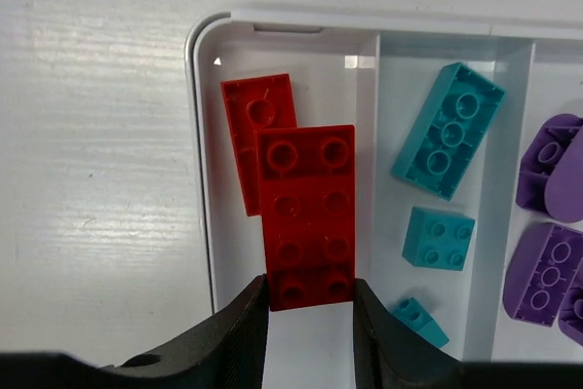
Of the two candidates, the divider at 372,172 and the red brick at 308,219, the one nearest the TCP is the red brick.
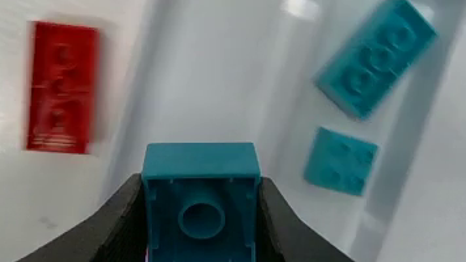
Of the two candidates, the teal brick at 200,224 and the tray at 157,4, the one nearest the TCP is the teal brick.
